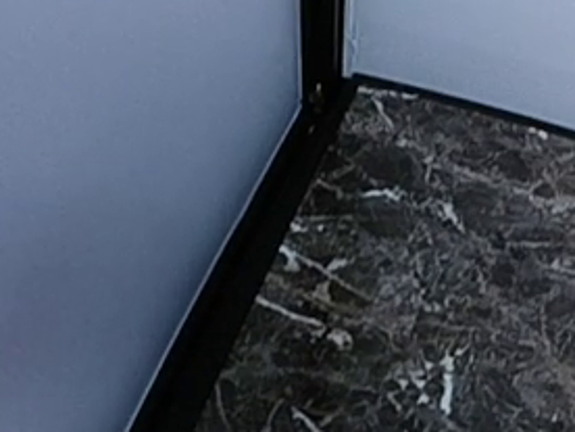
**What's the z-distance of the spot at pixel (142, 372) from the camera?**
425 millimetres

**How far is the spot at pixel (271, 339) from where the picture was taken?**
436 millimetres

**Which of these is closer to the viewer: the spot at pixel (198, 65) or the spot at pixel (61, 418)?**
the spot at pixel (61, 418)

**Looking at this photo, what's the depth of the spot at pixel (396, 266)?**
469 millimetres

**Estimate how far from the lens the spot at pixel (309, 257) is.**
476 millimetres

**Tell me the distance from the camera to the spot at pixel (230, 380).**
417 millimetres

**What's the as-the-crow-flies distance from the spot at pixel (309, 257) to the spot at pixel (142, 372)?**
134 millimetres

